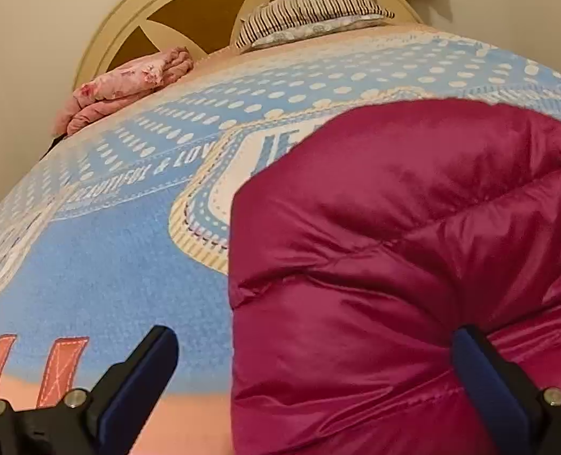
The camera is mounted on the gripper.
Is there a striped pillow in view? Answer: Yes, there is a striped pillow near the headboard.
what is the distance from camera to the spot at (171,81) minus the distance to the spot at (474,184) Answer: around 957 millimetres
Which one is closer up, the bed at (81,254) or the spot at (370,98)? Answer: the bed at (81,254)
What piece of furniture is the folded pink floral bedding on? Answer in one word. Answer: Bed
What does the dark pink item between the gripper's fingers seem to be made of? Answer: It seems to be made of shiny, quilted fabric.
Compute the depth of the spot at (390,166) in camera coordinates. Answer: around 117 millimetres
